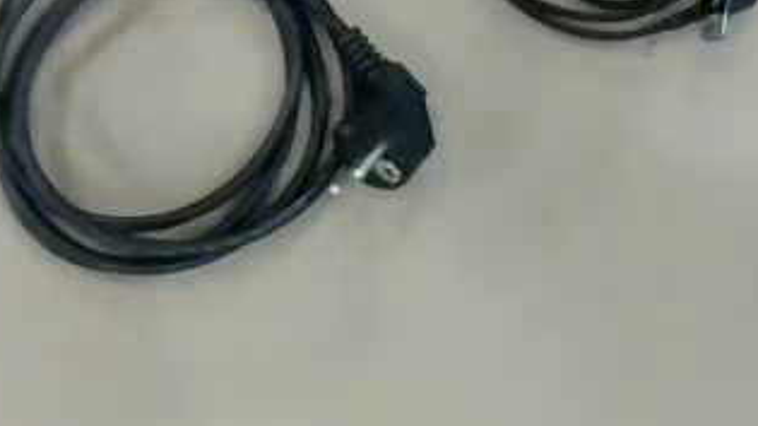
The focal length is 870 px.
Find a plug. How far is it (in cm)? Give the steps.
Pixel: (386, 140)
Edge pixels: (382, 188), (388, 61)
Size in pixels = √((388 - 382)² + (188 - 61)²) = 127 px
Physical size ≈ 5.1 cm
Distance from the camera = focal length · physical size / size in pixels = 870 · 5.1 / 127 = 34.9 cm
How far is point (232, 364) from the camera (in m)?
0.35
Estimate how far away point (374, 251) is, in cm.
35.8
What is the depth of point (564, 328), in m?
0.38
